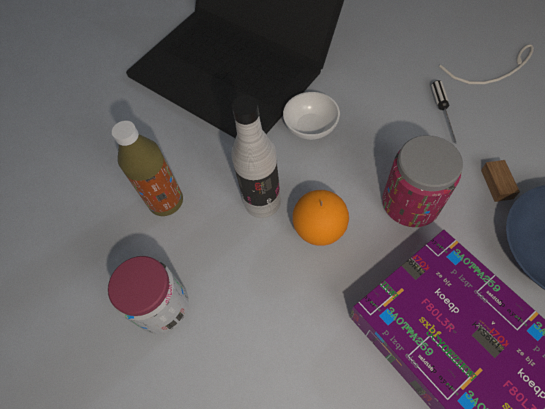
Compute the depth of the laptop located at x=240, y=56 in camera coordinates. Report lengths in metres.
0.831
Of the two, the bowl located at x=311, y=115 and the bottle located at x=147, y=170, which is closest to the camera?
bottle
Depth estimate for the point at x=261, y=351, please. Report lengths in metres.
0.579
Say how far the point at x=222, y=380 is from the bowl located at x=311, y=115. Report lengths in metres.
0.461
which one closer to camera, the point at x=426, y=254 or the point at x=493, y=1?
point at x=426, y=254
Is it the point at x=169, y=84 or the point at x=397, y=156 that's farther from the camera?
point at x=169, y=84
